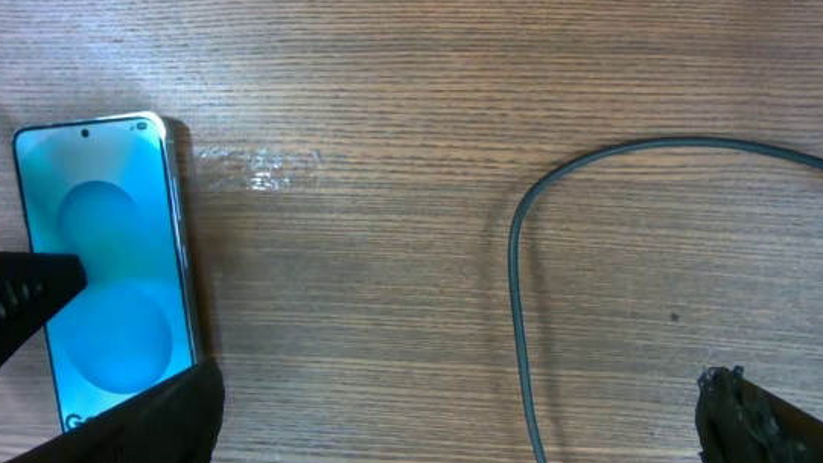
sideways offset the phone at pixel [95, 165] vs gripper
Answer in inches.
6.1 left
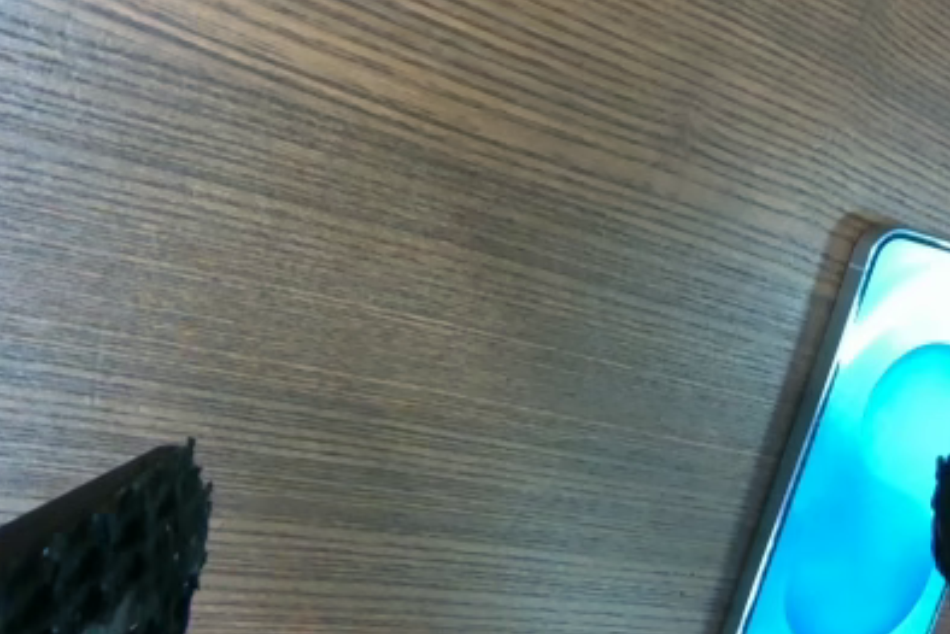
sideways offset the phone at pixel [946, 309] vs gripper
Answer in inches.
3.8 right
